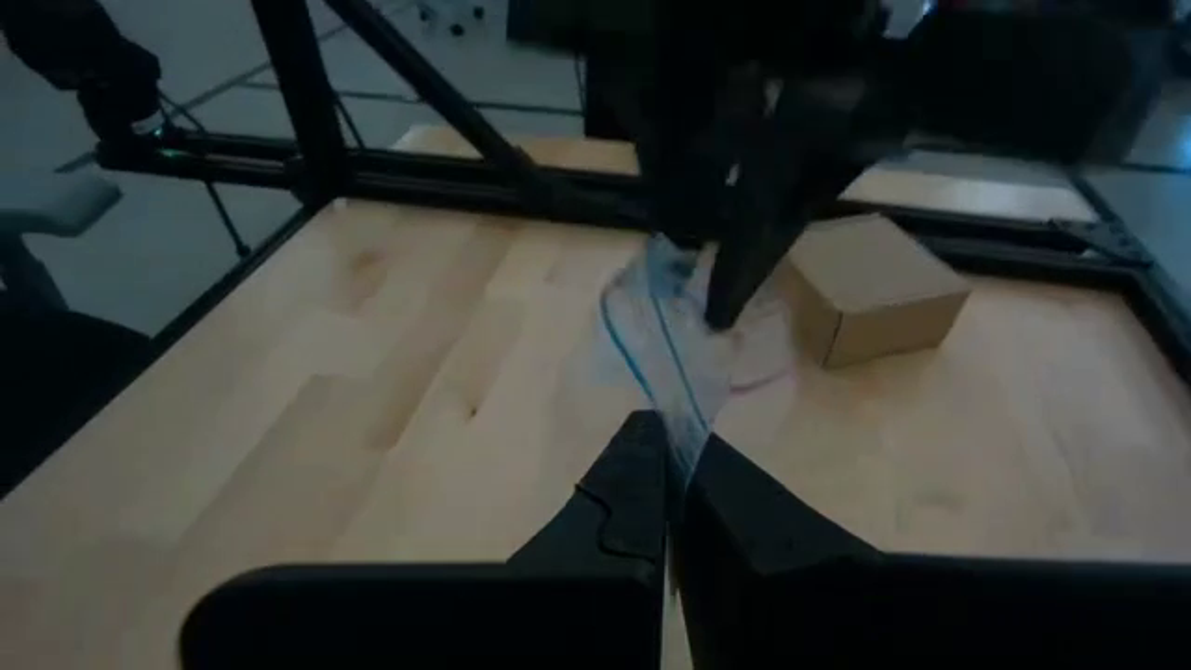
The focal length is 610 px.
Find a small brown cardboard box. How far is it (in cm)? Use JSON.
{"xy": [879, 296], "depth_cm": 40.9}
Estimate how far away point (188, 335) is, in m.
0.451
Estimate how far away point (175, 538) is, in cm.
32.9
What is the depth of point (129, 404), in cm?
40.1
